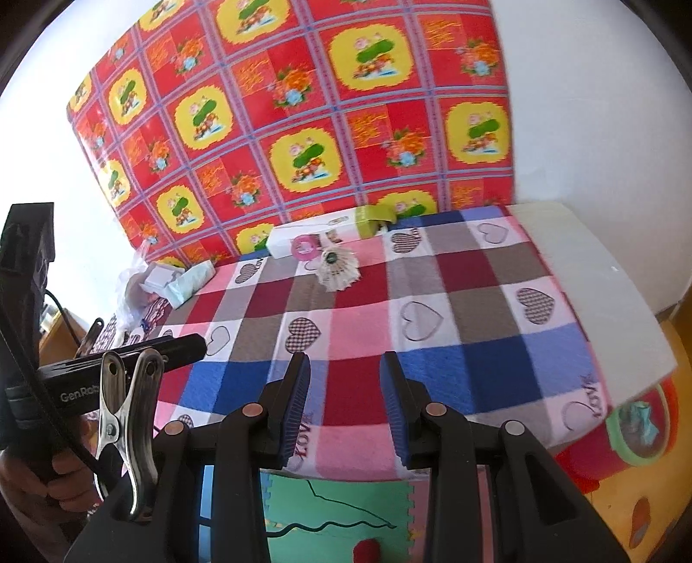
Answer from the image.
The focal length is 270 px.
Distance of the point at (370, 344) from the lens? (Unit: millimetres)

295

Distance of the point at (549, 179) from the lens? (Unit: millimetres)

367

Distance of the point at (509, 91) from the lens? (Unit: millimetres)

276

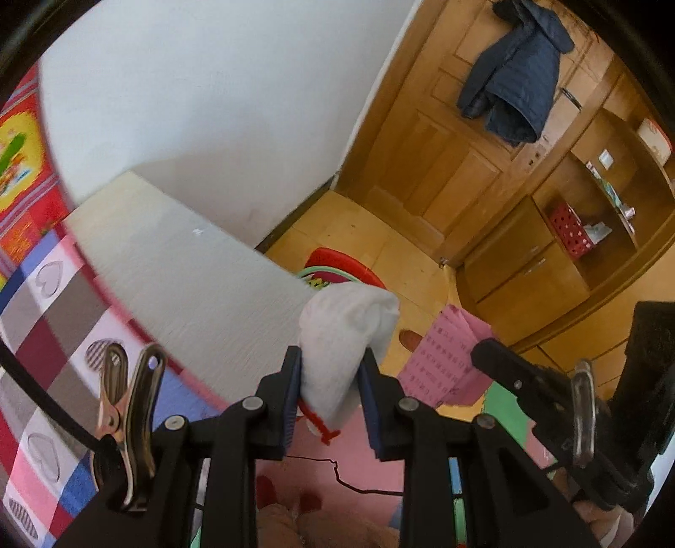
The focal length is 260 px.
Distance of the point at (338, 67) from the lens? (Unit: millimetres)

683

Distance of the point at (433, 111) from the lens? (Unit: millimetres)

1049

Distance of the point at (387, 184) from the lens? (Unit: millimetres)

1488

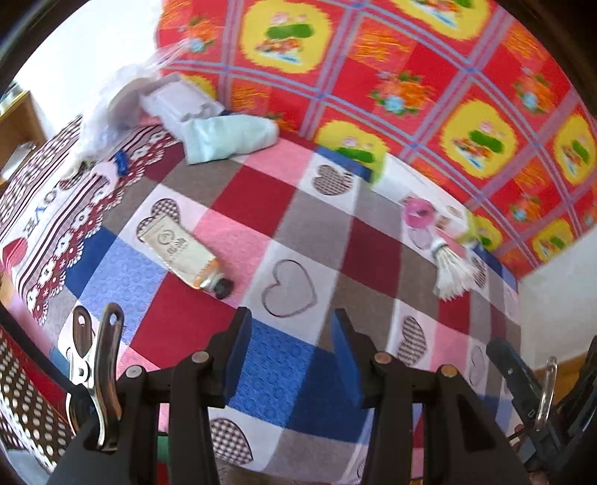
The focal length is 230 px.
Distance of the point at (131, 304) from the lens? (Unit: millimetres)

164

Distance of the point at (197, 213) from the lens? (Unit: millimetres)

219

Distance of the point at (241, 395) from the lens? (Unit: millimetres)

158

